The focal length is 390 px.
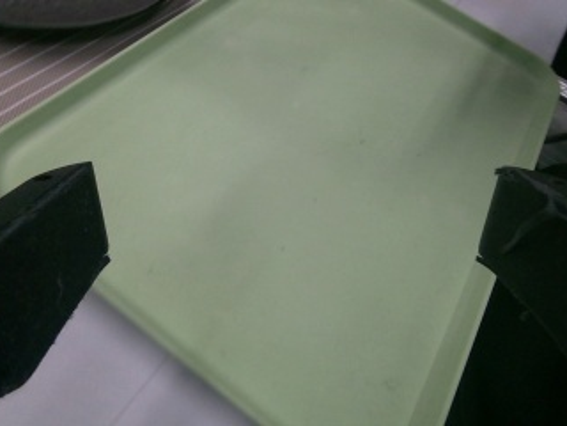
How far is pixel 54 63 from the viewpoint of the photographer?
242mm

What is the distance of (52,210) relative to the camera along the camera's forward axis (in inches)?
2.76

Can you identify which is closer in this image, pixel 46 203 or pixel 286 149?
pixel 46 203

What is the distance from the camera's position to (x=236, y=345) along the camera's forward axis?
185 millimetres

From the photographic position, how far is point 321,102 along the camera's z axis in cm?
27.6

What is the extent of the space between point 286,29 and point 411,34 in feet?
0.385

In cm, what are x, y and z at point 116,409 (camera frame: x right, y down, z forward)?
(-7.3, 8.5, 16.3)

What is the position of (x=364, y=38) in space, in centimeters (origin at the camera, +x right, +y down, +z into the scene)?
(6.7, -14.6, 32.3)

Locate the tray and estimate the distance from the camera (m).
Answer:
(291,220), 0.225 m

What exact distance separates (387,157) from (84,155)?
19.1 centimetres

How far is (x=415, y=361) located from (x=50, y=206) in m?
0.191

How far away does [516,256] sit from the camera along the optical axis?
0.083m

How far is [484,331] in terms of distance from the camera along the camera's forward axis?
23.0 centimetres

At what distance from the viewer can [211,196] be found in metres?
0.220

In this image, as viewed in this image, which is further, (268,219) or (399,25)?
(399,25)

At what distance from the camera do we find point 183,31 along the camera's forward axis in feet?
0.900

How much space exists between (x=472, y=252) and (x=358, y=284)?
0.082 meters

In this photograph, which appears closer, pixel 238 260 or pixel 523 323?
pixel 238 260
